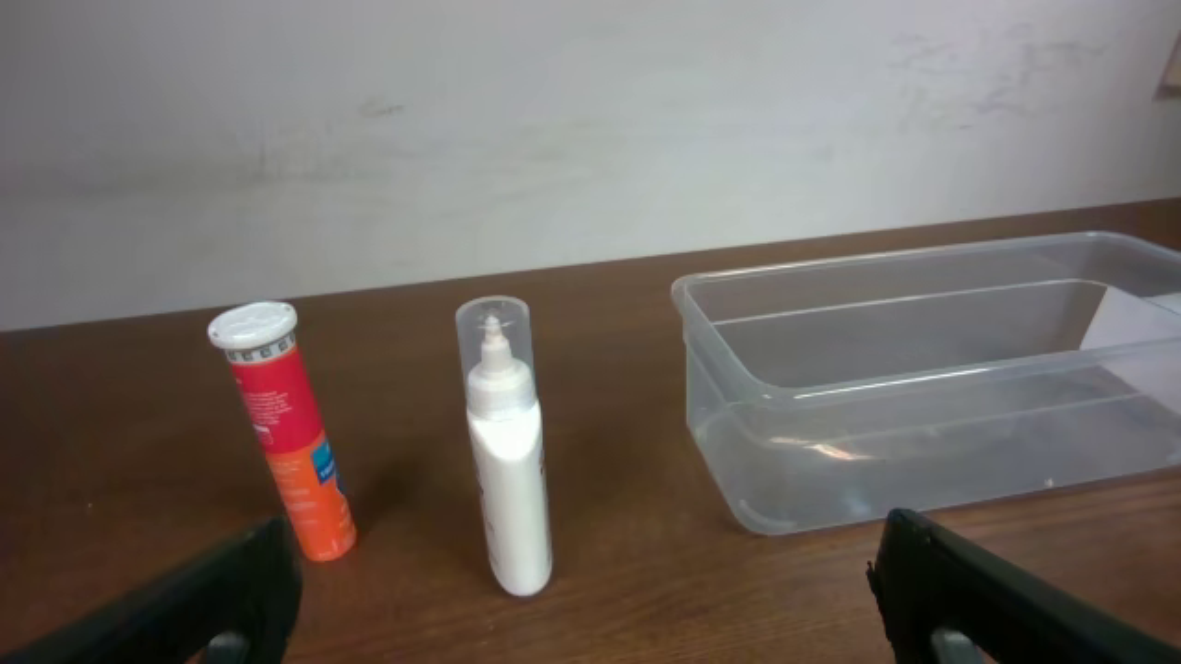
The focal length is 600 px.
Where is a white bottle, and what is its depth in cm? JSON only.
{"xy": [502, 395], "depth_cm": 23.9}
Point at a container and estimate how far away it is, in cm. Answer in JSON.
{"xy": [925, 379], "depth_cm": 26.7}
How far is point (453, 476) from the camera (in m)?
0.37
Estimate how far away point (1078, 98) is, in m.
0.69
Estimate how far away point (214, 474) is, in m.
0.38
